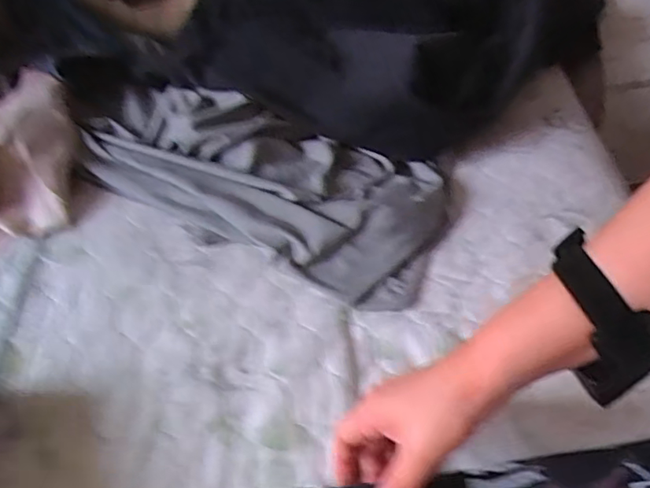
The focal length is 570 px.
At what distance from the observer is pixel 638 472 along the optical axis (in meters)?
0.392

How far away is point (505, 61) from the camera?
648mm

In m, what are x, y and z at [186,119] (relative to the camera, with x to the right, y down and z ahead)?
(-0.137, -0.123, 0.562)

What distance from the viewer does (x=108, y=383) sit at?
451 mm

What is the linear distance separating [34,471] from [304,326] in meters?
0.226

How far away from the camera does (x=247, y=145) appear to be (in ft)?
1.866

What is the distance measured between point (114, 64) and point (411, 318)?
0.425 metres

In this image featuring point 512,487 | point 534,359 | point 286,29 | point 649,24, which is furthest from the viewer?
point 649,24

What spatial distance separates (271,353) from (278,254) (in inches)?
3.73

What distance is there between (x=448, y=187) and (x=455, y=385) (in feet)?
0.916

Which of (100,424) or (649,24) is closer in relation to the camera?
(100,424)

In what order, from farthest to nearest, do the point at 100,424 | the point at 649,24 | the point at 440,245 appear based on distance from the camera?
1. the point at 649,24
2. the point at 440,245
3. the point at 100,424

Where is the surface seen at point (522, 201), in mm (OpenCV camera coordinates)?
(202, -44, 581)

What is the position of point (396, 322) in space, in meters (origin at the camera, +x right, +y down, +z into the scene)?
(0.062, 0.068, 0.493)

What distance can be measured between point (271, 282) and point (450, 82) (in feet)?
0.982

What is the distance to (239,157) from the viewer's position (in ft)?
1.855

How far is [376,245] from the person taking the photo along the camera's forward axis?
526 millimetres

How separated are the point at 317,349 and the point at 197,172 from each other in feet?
0.699

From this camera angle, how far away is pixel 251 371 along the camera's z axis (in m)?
0.458

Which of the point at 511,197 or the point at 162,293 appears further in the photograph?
the point at 511,197

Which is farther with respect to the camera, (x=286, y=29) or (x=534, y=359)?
(x=286, y=29)

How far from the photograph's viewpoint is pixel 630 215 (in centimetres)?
31.3

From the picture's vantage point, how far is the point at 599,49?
779 millimetres
